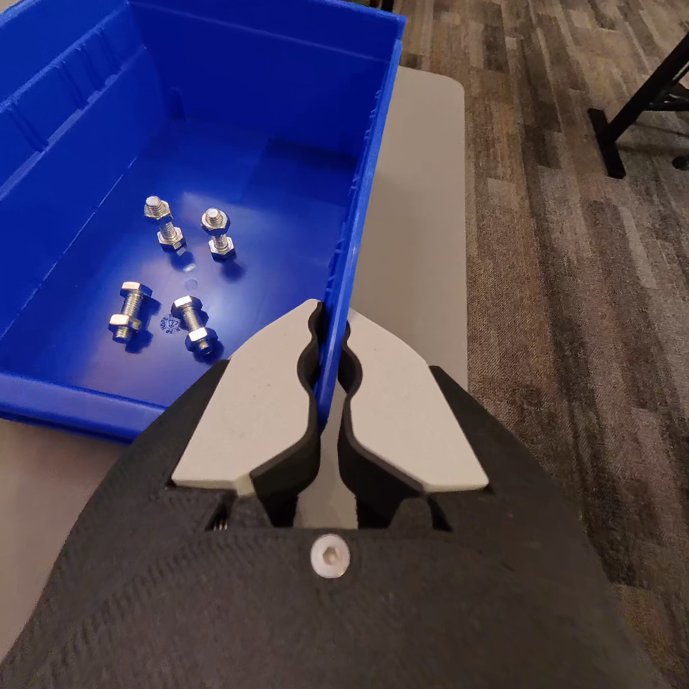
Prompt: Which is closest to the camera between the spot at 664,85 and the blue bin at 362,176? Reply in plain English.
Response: The blue bin at 362,176 is closest.

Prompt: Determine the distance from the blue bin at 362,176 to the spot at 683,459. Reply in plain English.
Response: 57.5 inches

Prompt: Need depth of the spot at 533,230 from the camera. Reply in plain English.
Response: Maybe 55.2 inches.

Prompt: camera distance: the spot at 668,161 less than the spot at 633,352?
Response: No.

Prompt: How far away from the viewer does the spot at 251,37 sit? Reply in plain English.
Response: Roughly 8.9 inches from the viewpoint.

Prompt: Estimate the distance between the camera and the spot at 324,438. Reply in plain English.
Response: About 7.8 inches.

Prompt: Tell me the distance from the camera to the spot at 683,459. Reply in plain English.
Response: Its depth is about 42.5 inches.

